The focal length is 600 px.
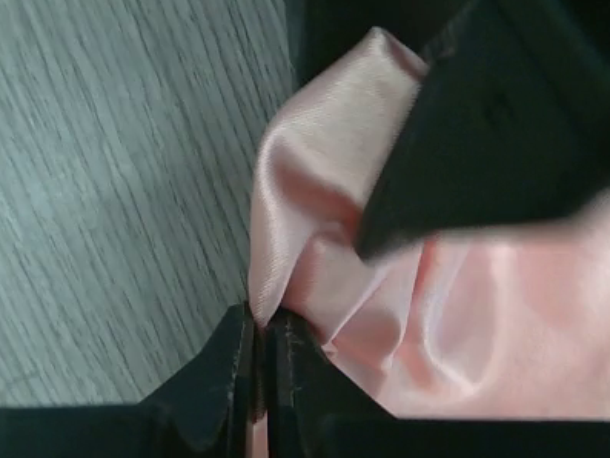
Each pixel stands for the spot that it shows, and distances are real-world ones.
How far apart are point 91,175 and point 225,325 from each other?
48 millimetres

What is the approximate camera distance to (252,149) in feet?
0.476

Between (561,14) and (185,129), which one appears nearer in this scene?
(561,14)

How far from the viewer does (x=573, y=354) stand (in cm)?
15.3

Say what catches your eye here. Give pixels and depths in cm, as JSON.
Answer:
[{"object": "napkin", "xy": [523, 315], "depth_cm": 14.8}]

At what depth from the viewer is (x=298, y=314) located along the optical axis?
138 millimetres

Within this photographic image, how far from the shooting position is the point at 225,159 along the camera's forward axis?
14.4 centimetres

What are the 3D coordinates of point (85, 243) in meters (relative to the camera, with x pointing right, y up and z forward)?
(-0.053, -0.004, 0.142)

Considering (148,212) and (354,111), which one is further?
(148,212)

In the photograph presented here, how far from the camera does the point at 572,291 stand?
15.2 centimetres

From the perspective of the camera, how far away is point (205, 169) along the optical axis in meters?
0.144

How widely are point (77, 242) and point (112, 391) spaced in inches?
1.55

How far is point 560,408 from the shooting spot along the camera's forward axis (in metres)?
0.154

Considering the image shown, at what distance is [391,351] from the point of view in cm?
13.8

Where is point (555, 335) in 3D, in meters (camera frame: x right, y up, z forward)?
(0.062, -0.027, 0.151)

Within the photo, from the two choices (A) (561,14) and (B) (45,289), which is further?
(B) (45,289)
